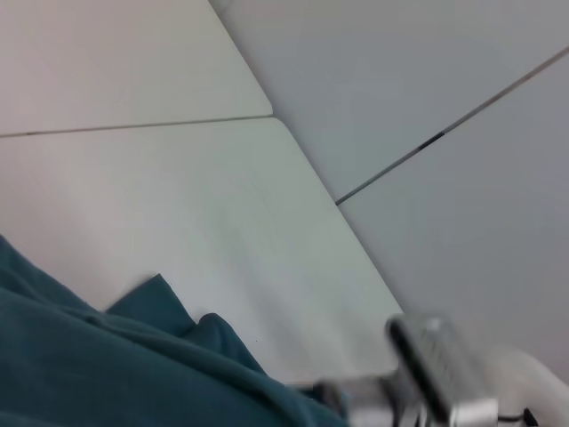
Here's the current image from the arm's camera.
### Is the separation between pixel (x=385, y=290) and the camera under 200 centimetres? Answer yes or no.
Yes.

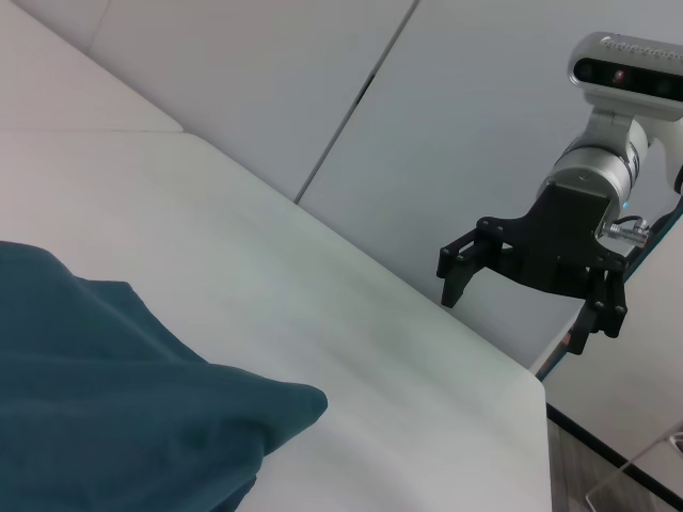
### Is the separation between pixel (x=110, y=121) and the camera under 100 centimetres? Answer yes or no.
Yes.

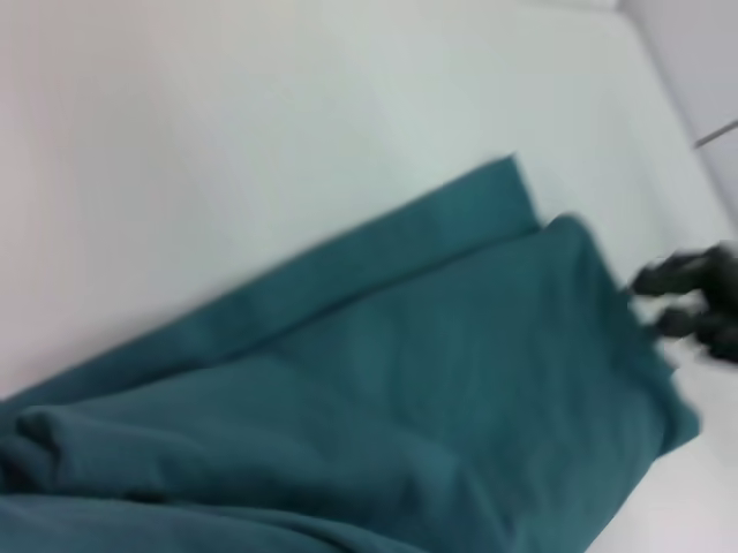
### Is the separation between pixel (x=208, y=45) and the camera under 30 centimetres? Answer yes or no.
No.

